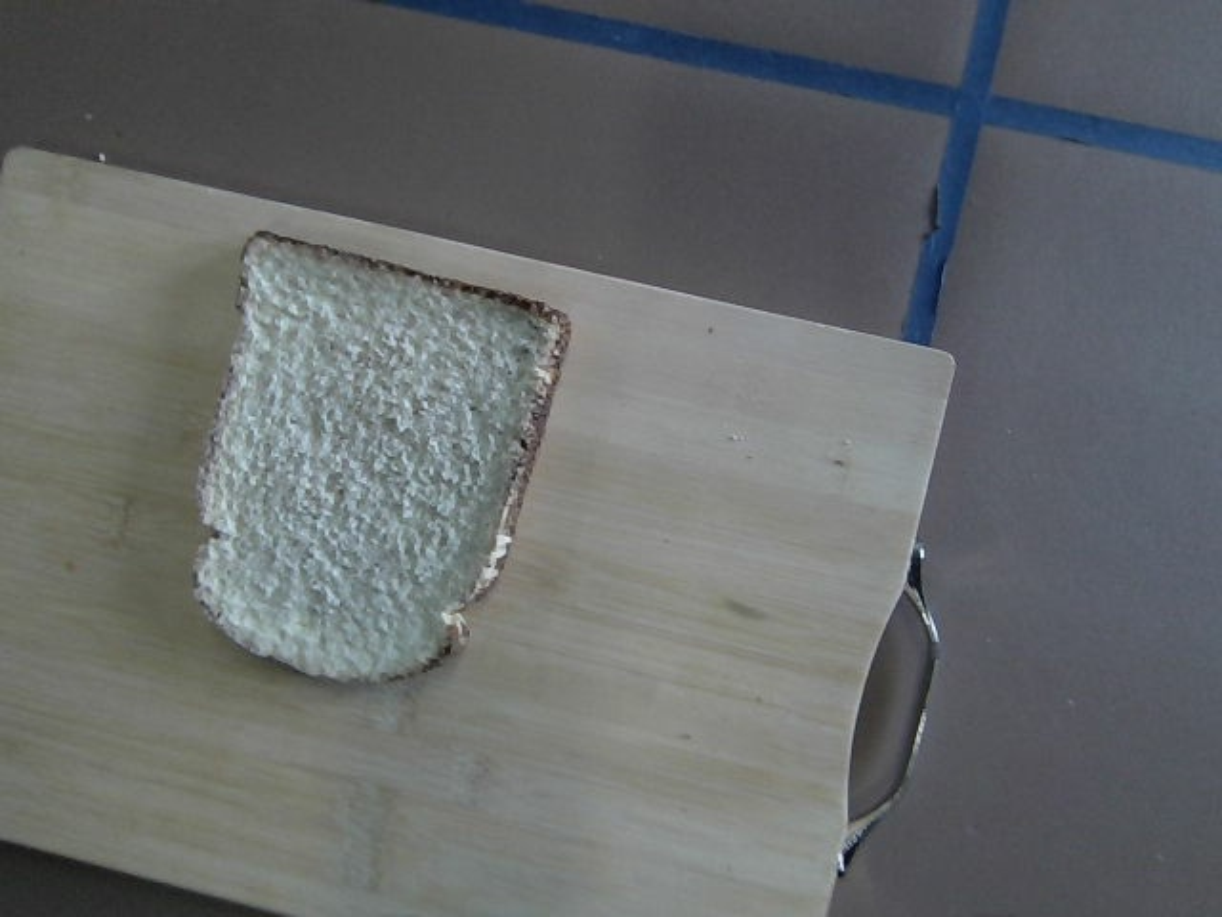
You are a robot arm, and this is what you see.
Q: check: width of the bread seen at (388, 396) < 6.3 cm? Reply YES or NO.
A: NO
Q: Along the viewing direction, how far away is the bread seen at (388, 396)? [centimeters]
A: 29.8
